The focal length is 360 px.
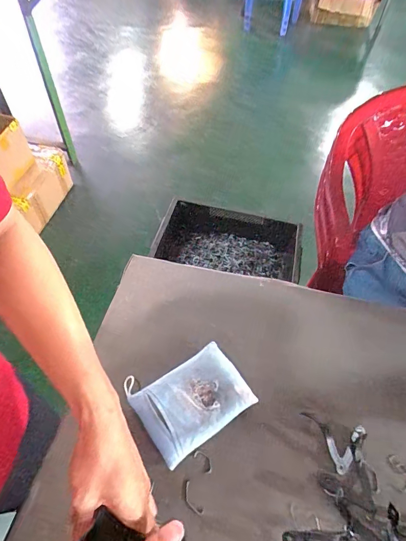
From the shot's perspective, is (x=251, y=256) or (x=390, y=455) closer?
(x=390, y=455)

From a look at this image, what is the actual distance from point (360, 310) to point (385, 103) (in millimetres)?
674

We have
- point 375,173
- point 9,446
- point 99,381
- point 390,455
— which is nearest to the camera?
point 99,381

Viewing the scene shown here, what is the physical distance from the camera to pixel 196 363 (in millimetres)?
568

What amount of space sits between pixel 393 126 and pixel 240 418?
0.996 m

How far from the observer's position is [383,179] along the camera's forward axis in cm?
125.4

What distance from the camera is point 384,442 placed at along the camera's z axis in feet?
1.737

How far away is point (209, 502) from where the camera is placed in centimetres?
48.3

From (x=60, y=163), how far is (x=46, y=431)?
1386 millimetres

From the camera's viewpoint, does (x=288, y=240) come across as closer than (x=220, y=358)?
No

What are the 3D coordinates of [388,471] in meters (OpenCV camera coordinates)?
(0.268, 0.291, 0.515)

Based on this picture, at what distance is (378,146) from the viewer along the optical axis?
1.116 m

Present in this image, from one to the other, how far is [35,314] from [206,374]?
316 millimetres

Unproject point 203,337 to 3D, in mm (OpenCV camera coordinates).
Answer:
(0, 120, 632)

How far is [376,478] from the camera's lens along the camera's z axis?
511mm

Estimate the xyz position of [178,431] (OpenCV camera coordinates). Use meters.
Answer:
(-0.035, 0.233, 0.514)

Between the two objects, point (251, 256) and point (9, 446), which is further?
point (251, 256)

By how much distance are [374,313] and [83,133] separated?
6.416 feet

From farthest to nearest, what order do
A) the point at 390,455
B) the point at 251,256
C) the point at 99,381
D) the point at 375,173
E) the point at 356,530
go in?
the point at 375,173 > the point at 251,256 > the point at 390,455 > the point at 356,530 > the point at 99,381

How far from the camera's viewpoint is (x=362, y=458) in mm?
520

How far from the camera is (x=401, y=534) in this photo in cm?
47.2

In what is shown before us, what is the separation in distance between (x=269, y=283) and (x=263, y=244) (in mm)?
265

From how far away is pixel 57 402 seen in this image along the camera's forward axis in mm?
575
